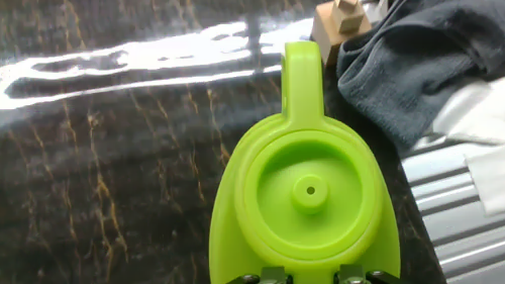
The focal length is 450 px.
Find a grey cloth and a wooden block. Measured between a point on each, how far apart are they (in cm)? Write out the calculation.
Grey cloth: at (466, 19), depth ≈ 59.1 cm
Wooden block: at (329, 37), depth ≈ 58.1 cm
Difference in the image plane ≈ 17.8 cm
Depth difference = 59.1 - 58.1 = 1.0 cm
Total distance = √(difference in the image plane² + depth difference²) = √(17.8² + 1.0²) = 17.8 cm
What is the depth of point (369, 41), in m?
0.575
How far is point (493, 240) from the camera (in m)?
0.593
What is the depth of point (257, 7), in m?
0.647
